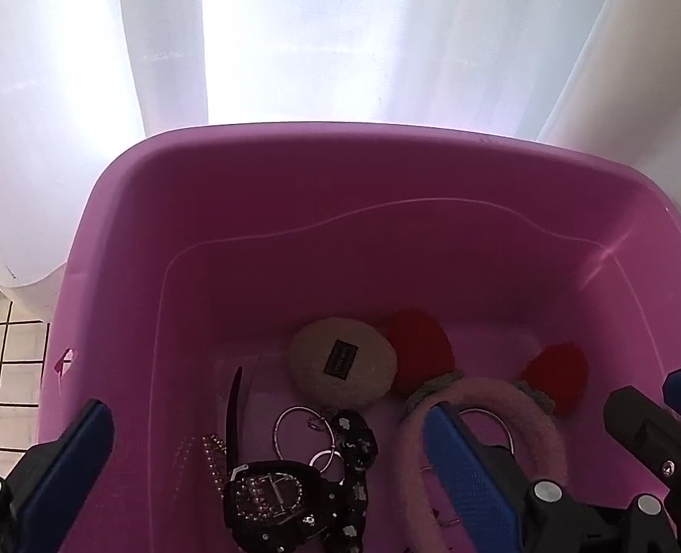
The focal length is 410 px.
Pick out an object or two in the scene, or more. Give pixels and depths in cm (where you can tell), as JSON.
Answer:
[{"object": "black floral hair clip", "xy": [349, 473], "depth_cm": 26.2}, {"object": "purple tub", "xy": [403, 166], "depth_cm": 19.9}, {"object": "pearl strand", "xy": [213, 460]}]

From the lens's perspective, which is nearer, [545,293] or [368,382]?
[368,382]

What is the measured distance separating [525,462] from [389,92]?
0.982 feet

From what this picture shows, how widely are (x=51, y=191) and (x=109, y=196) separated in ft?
0.40

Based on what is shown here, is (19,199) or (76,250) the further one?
(19,199)

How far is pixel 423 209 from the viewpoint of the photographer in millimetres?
225

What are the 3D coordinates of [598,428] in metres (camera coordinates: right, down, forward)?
(0.222, 0.120, 0.276)

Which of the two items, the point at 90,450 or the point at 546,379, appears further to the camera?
the point at 546,379

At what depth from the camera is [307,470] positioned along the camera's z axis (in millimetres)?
240

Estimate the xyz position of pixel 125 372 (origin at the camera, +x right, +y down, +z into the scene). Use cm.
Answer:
(-8.3, 3.8, 14.0)

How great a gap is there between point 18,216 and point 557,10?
34.6cm

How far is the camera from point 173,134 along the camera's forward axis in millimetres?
162

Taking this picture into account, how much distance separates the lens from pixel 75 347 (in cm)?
10.6

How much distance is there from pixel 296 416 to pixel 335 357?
5.5 cm

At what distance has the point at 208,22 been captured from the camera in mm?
181

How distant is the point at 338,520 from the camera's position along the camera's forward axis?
234mm

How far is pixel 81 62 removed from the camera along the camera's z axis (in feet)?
0.64

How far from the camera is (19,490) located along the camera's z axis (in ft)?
0.18
